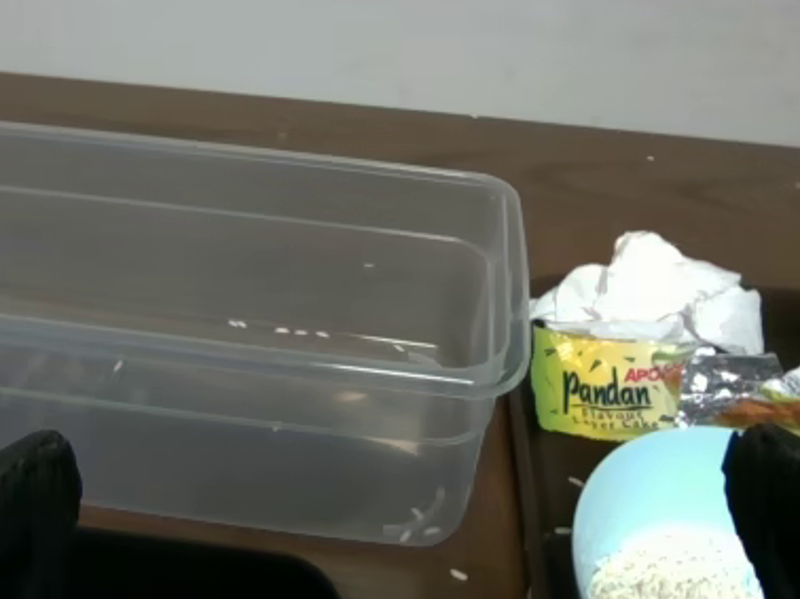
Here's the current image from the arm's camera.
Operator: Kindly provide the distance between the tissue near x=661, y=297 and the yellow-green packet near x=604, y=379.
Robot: 6 cm.
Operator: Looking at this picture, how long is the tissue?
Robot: 10 cm.
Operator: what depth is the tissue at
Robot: 35 cm.
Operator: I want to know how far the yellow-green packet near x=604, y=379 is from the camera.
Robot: 32 cm.
